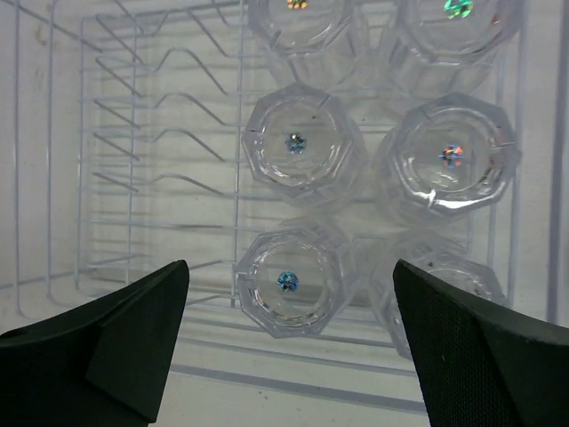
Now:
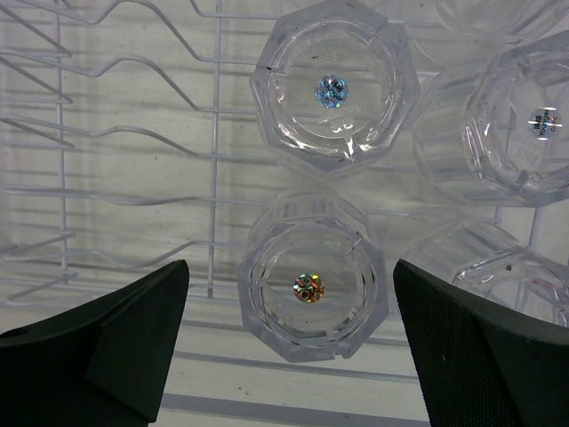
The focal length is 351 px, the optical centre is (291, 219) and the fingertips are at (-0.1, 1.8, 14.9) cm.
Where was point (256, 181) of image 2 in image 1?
[271, 214]
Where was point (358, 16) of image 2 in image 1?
[308, 94]
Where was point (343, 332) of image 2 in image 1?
[314, 316]
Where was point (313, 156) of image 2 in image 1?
[284, 187]
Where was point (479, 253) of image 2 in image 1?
[417, 255]
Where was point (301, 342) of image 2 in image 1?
[284, 323]
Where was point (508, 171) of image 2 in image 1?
[426, 192]
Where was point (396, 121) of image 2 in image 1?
[338, 160]
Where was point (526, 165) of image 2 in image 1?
[441, 186]
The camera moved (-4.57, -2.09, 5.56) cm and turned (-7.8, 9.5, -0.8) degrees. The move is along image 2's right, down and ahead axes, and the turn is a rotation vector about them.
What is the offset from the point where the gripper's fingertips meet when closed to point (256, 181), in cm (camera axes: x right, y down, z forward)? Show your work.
Match in image 1: (271, 214)
Lens distortion: small
Corrected for the turn = (271, 214) rotated by (7.8, -9.5, 0.8) degrees = (211, 164)
Shift in x = 211 - 256 = -45 px
Pixels from centre = 211 - 291 = -80 px
Depth = (focal length * move right - pixels from centre * move ahead) / shift = (351 * (-4.57) - (-80) * 5.56) / (-45) = (-1604.07 - (-444.8)) / (-45) = -1159.27 / (-45) = 25.8 cm
Right of the camera = (x - centre x) * depth / focal length = (256 - 291) * 25.8 / 351 = -2.6 cm
Down from the camera = (y - centre y) * depth / focal length = (181 - 219) * 25.8 / 351 = -2.8 cm
From the fingertips = (right, down, depth) - fingertips = (-2.6, -2.8, 25.8) - (-0.1, 1.8, 14.9) = (-2.5, -4.6, 10.9) cm
Between the fingers? no
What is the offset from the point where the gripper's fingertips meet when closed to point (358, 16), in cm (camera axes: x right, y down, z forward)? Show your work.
Match in image 1: (308, 94)
Lens distortion: small
Corrected for the turn = (308, 94) rotated by (7.8, -9.5, 0.8) degrees = (251, 36)
Shift in x = 251 - 358 = -107 px
Pixels from centre = 251 - 291 = -40 px
Depth = (focal length * move right - pixels from centre * move ahead) / shift = (351 * (-4.57) - (-40) * 5.56) / (-107) = (-1604.07 - (-222.4)) / (-107) = -1381.67 / (-107) = 12.9 cm
Right of the camera = (x - centre x) * depth / focal length = (358 - 291) * 12.9 / 351 = 2.5 cm
Down from the camera = (y - centre y) * depth / focal length = (16 - 219) * 12.9 / 351 = -7.5 cm
From the fingertips = (right, down, depth) - fingertips = (2.5, -7.5, 12.9) - (-0.1, 1.8, 14.9) = (2.6, -9.3, -2.0) cm
Between the fingers? no
